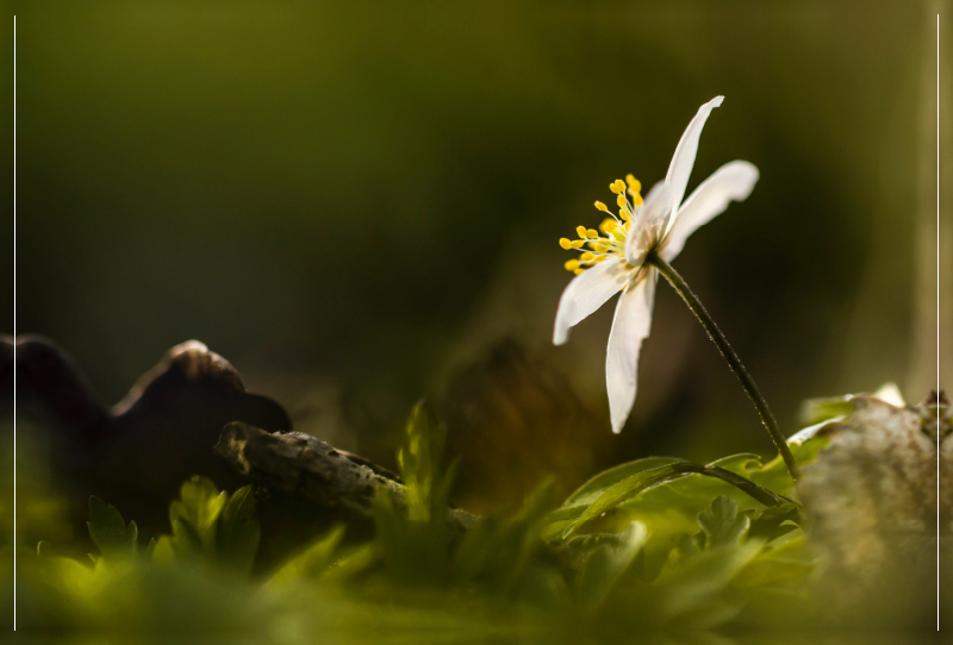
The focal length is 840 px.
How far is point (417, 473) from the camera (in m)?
0.072
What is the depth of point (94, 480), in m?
0.099
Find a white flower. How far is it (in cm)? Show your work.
Pixel: (634, 249)
Edges: (612, 430), (722, 96)
Span in pixels = sqrt((722 - 612)**2 + (430 - 96)**2) = 352 px
Physical span ~ 3.9 cm
Distance = focal length * physical span / span in pixels = 840 * 3.9 / 352 = 9.3 cm
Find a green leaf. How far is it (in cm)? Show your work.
Pixel: (665, 476)
Edges: (562, 533), (786, 498)
Span in pixels = sqrt((786 - 562)**2 + (533 - 498)**2) = 227 px
Physical span ~ 2.3 cm
Distance = focal length * physical span / span in pixels = 840 * 2.3 / 227 = 8.5 cm
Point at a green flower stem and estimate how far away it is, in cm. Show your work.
Pixel: (727, 356)
Edges: (655, 251), (798, 477)
Span in pixels = sqrt((798 - 655)**2 + (477 - 251)**2) = 267 px
Physical span ~ 2.9 cm
Distance = focal length * physical span / span in pixels = 840 * 2.9 / 267 = 9.1 cm
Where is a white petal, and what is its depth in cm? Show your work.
Pixel: (628, 348)
Edges: (612, 431), (649, 270)
Span in pixels = sqrt((649 - 612)**2 + (431 - 270)**2) = 165 px
Physical span ~ 1.8 cm
Distance = focal length * physical span / span in pixels = 840 * 1.8 / 165 = 9.2 cm
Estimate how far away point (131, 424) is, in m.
0.098
